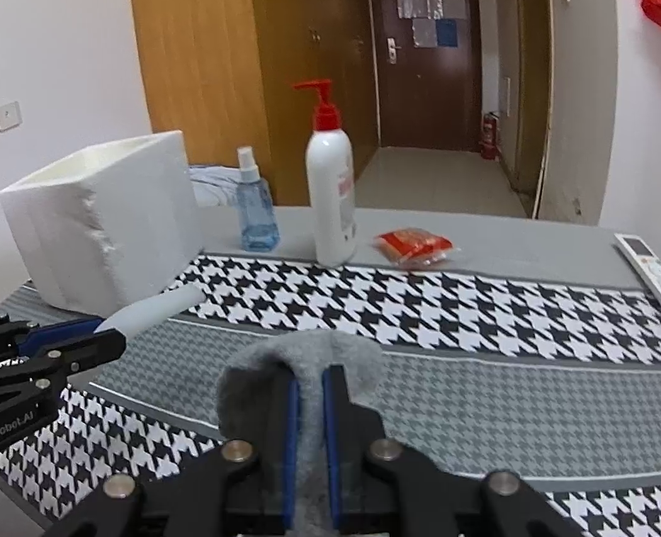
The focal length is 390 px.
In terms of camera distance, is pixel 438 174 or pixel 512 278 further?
pixel 438 174

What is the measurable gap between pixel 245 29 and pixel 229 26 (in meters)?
0.070

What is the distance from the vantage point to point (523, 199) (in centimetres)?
250.4

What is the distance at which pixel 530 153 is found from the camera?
2.433m

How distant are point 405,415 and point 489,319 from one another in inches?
5.25

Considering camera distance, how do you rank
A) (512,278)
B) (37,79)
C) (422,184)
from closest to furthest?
(512,278)
(37,79)
(422,184)

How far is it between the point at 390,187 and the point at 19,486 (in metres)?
2.790

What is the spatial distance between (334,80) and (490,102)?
6.218ft

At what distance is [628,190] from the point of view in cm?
103.0

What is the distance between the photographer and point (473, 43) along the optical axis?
3021 mm

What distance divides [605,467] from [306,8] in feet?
6.913

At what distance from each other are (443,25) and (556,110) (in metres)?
2.076

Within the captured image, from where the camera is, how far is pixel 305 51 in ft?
5.614

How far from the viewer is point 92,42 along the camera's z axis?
110.7cm

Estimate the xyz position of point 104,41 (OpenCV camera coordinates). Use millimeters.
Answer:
(-894, -927, 1156)

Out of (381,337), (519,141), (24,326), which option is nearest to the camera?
(24,326)

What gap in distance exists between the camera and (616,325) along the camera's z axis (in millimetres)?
301

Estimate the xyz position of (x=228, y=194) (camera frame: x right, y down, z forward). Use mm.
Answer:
(-372, -275, 1371)

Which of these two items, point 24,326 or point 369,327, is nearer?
point 24,326

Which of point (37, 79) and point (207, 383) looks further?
point (37, 79)

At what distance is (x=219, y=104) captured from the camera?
142.1cm

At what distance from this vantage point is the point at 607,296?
13.36 inches

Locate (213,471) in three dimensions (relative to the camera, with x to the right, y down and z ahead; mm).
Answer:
(-24, 42, 69)
